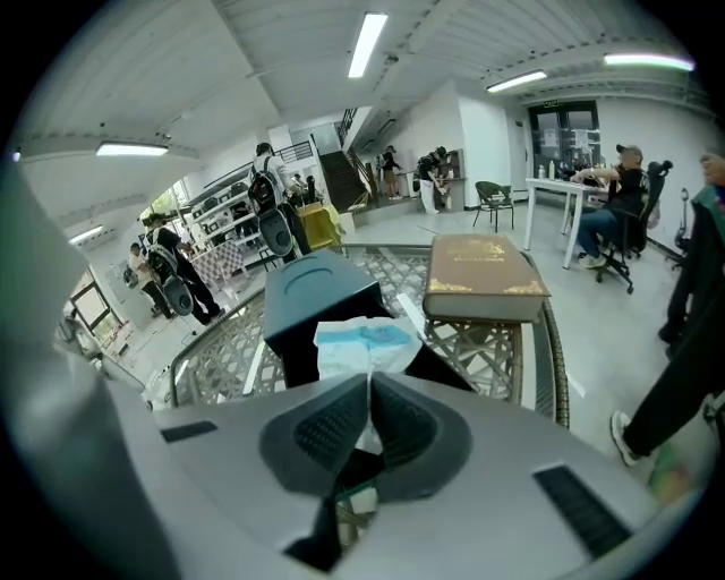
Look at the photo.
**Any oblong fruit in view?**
no

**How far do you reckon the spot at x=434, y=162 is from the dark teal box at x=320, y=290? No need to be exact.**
around 405 centimeters

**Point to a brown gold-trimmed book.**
x=486, y=280

